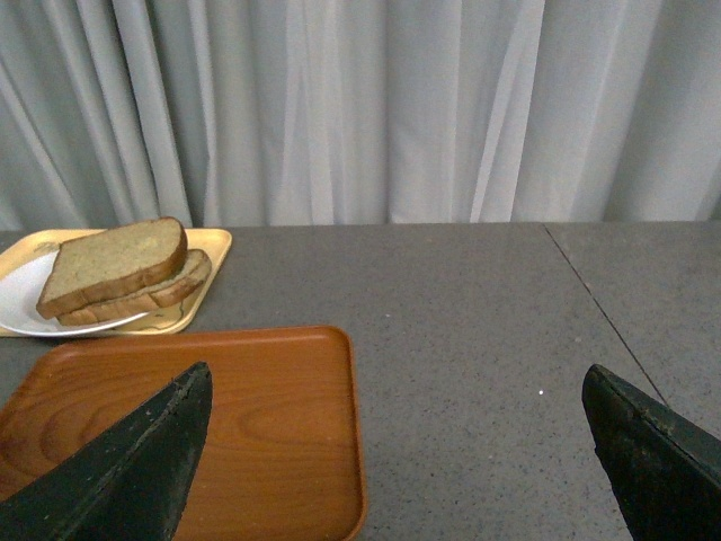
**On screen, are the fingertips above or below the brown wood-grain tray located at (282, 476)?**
above

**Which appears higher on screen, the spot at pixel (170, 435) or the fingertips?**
the fingertips

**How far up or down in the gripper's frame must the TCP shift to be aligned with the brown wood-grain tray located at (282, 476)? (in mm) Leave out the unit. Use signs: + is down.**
232

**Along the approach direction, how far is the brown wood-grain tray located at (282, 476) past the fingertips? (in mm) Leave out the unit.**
141

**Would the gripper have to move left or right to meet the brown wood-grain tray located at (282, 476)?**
left

